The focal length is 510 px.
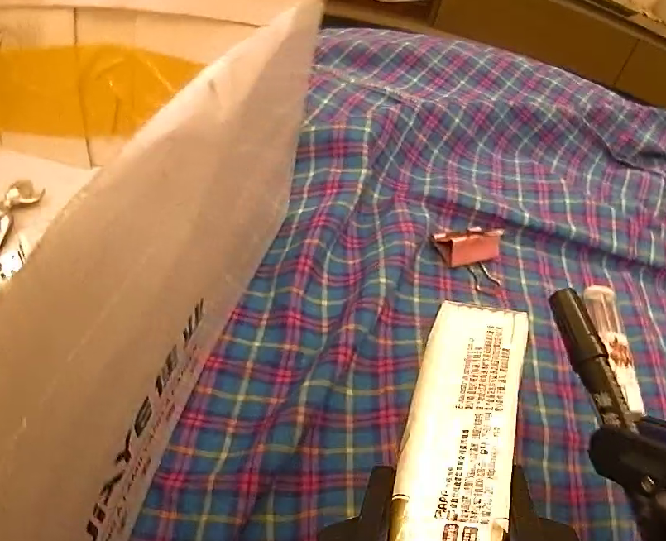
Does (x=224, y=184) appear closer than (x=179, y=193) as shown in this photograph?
No

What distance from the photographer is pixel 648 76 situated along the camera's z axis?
1.250 metres

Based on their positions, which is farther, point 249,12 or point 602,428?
point 249,12

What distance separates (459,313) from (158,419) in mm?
100

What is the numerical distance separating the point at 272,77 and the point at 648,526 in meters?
0.168

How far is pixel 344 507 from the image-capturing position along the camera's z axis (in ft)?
0.549

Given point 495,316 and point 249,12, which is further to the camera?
point 249,12

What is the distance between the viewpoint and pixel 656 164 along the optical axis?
0.356 metres

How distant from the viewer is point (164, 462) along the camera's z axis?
17.4cm

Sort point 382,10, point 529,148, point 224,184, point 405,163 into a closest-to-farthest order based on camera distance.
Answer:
point 224,184 → point 405,163 → point 529,148 → point 382,10

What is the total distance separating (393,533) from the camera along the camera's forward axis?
0.087 meters

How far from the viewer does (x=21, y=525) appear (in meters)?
0.076

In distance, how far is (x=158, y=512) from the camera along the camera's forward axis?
15.9 cm

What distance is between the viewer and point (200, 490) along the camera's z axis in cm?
16.5

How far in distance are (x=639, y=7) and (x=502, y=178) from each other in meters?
1.652

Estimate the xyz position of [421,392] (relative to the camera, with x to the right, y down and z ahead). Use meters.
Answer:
(0.020, 0.027, 0.111)

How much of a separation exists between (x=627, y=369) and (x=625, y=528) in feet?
0.266

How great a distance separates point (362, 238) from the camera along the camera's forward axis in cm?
26.0

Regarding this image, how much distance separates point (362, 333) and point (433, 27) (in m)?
1.341

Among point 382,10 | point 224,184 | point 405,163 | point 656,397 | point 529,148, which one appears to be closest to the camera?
point 224,184

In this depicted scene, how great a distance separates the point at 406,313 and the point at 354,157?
9.4 cm

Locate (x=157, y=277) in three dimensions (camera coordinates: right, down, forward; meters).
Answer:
(-0.044, 0.001, 0.123)

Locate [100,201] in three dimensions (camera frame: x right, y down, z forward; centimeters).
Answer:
(-4.4, -1.4, 8.8)
